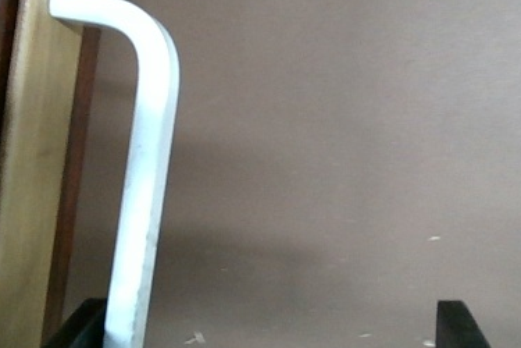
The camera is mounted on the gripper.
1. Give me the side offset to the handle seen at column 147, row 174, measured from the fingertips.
left 2.9 cm
